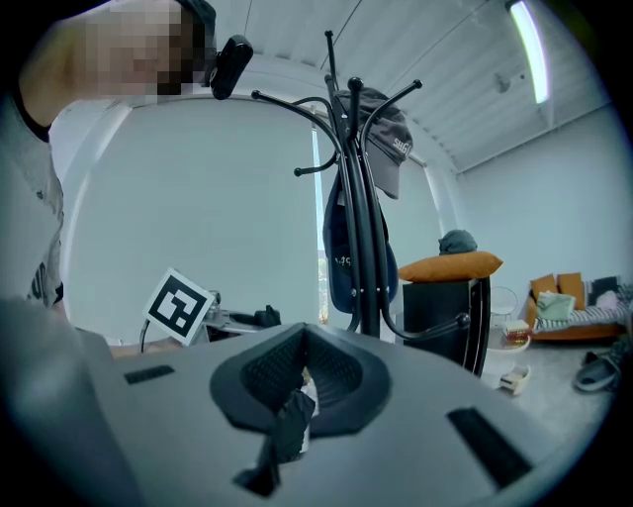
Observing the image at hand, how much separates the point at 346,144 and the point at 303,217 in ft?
2.079

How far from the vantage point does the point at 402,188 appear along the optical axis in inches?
51.87

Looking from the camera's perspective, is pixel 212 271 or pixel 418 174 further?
pixel 418 174

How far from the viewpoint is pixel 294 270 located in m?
0.795

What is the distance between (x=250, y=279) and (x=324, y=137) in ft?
3.966

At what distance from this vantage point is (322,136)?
3.413 feet

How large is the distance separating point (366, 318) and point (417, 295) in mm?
656

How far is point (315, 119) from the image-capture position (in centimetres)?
24.2

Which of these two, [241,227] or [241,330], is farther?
[241,227]

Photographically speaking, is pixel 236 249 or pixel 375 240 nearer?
pixel 375 240

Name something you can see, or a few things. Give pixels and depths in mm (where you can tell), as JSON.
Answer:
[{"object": "orange cushion", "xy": [456, 265]}, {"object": "small dark scrap", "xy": [287, 428]}, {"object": "grey cap", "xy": [389, 135], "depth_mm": 230}]

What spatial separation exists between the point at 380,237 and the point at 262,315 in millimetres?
211

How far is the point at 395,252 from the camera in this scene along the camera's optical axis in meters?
1.116

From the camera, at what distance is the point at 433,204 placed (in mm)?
1543

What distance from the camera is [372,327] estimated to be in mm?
197

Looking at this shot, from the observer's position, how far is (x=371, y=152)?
0.246 m

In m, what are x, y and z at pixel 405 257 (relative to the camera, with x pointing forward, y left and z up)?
(1.153, -0.795, -0.045)

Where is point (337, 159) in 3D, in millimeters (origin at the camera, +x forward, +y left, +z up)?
(246, -47, 170)
